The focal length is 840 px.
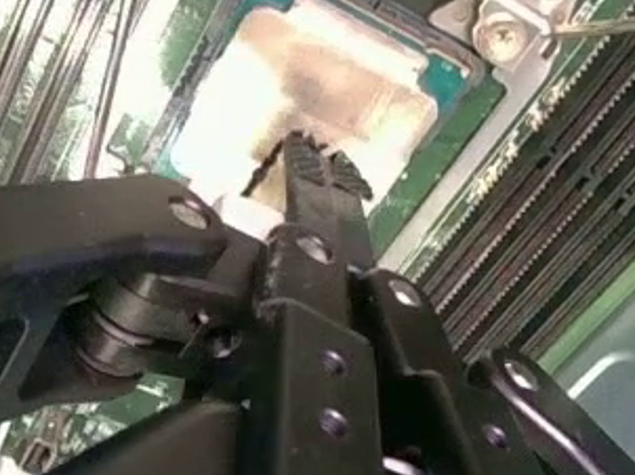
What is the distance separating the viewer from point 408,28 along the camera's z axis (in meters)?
0.159

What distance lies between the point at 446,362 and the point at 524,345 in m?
0.095

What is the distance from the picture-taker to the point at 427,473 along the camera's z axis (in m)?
0.095

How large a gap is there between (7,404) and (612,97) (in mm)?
130

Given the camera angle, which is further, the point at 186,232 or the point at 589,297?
the point at 589,297

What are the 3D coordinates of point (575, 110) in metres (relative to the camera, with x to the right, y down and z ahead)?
(0.051, -0.025, 0.170)

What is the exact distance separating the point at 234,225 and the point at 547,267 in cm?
8.4

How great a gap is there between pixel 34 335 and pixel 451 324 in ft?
0.407

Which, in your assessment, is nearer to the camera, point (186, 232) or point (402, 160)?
point (186, 232)

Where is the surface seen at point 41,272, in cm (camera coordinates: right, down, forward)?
(-3.0, 0.4, 8.8)

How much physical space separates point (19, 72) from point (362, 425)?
0.365ft

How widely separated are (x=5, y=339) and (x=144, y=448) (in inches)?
1.09

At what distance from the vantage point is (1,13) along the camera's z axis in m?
0.154

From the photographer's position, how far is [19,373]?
95 millimetres

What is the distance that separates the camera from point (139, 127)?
168 mm

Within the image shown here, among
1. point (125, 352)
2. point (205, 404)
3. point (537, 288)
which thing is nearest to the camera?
point (205, 404)

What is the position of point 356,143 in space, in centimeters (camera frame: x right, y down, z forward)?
(0.7, -1.8, 16.5)

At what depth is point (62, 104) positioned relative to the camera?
6.52 inches

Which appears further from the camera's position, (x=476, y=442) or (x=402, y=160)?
(x=402, y=160)

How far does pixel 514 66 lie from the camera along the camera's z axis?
16.1 centimetres

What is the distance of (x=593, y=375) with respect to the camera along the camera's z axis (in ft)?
0.673

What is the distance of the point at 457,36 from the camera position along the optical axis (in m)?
0.162

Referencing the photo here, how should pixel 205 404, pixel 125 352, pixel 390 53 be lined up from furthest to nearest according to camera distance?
pixel 390 53 → pixel 125 352 → pixel 205 404
